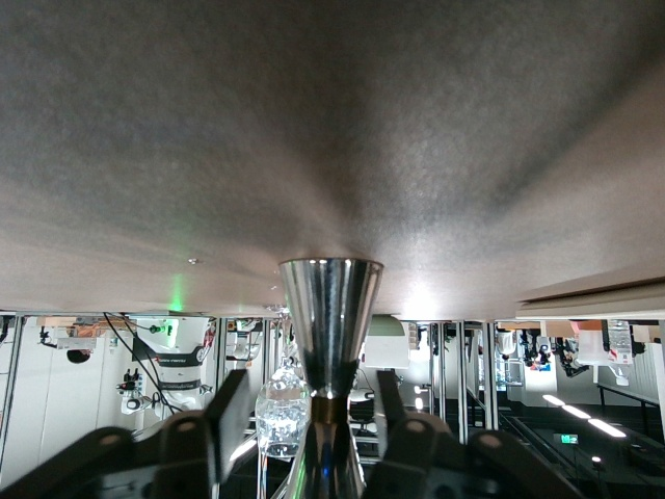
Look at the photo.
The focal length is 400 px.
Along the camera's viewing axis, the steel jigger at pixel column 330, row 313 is 6 inches out.
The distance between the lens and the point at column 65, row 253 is 5 inches.
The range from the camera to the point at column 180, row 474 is 3 inches.
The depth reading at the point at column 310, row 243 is 5 inches.
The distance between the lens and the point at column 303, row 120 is 2 inches.
